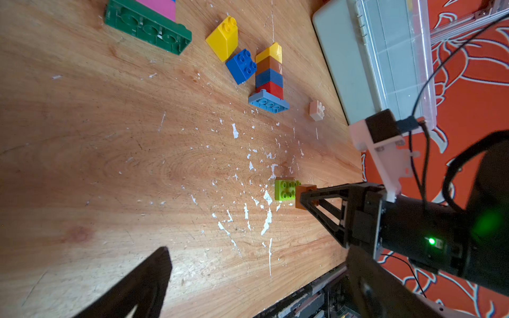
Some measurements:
Estimate the distance from the camera to the blue square brick @ (269, 75). (in metres) Return JSON. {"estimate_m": 0.266}
Alignment to the yellow slope brick @ (221, 40), two components please: lateral and vertical. (in metres) Return JSON. Positive means left and down. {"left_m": 0.043, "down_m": -0.106}
From the fingertips, how far forward (along the gripper axis) is the yellow slope brick @ (221, 40) in metres? Return JSON. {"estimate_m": 0.189}
